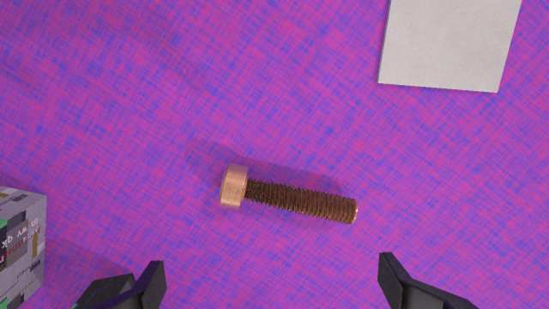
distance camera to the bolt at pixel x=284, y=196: 0.237 metres
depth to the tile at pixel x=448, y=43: 0.226 metres
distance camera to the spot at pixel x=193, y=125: 0.247 metres
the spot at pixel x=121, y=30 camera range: 0.228 metres
